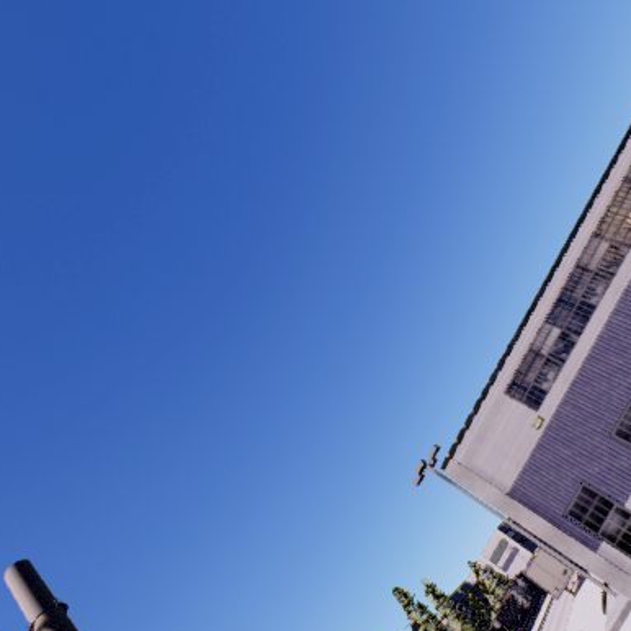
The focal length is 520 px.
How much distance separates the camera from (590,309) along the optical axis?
21081 mm

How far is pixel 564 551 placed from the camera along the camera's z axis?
19880 mm

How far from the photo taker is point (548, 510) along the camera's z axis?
67.4 ft

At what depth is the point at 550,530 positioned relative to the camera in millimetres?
20242

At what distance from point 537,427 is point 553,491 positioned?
245cm

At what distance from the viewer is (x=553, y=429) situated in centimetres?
2092

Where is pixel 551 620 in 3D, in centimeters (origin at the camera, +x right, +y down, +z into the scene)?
(2331, 3003, 5229)

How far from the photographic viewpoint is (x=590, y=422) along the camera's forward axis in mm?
20317

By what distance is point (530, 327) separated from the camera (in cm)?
2194

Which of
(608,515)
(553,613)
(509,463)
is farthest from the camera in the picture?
(553,613)

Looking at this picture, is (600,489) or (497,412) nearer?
(600,489)

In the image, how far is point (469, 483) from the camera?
2194 centimetres

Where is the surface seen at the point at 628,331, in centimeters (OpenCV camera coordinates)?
(1193, 59, 2020)

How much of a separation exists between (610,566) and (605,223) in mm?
12971

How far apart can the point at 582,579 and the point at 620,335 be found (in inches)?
1199

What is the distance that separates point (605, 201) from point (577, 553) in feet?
44.7

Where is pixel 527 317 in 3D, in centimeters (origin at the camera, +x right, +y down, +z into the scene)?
(882, 10, 2195)

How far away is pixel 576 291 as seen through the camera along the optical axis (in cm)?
2146

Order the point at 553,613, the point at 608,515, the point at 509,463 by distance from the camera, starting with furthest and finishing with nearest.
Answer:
1. the point at 553,613
2. the point at 509,463
3. the point at 608,515

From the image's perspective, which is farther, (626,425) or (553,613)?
(553,613)

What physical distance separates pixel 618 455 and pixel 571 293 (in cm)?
640

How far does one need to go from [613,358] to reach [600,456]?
374cm
